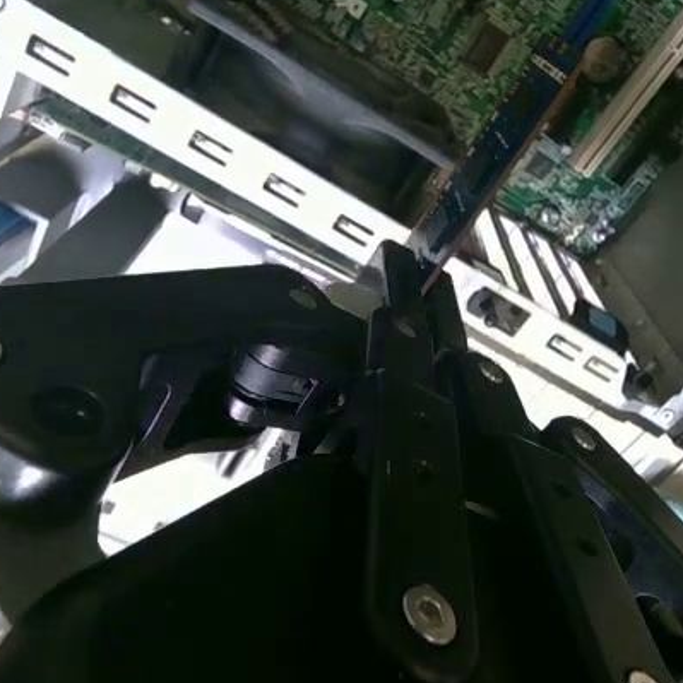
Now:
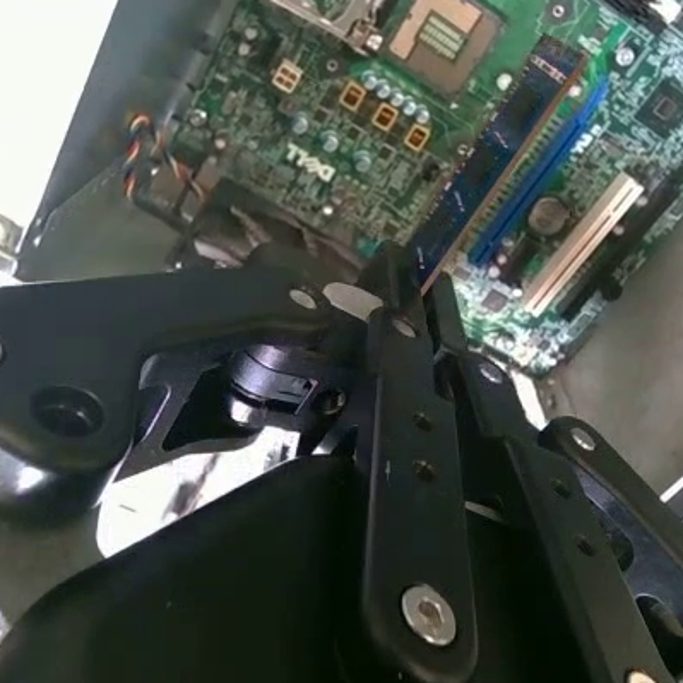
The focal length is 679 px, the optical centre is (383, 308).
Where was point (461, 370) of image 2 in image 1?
on the gripper
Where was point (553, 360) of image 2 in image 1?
[602, 236]
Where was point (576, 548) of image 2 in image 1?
on the gripper
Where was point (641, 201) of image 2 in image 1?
out of view
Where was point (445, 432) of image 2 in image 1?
on the gripper
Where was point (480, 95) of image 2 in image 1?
out of view
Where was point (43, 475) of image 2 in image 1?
on the gripper
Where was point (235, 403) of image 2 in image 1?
on the gripper
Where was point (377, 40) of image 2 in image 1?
out of view
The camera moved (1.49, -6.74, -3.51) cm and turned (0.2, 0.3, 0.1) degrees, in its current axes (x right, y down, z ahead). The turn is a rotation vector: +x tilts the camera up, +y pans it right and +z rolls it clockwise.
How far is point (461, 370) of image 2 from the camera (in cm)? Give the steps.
Match in image 1: it moves with the camera, so can't triangulate
Depth ≈ 12.0 cm
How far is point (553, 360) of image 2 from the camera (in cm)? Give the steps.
Match in image 1: (602, 236)
Lens distortion: small
With the camera's turn undone = (602, 236) rotated by (-0.2, -0.3, -0.1) degrees = (598, 238)
Disparity in y = 238 - 360 = -122 px
Pixels from centre = 238 - 308 = -70 px
Depth = (focal length * move down - pixels from centre * move ahead) / disparity = (679 * (-6.74) - (-70) * (-3.51)) / (-122) = (-4576.46 - 245.7) / (-122) = -4822.16 / (-122) = 39.5 cm
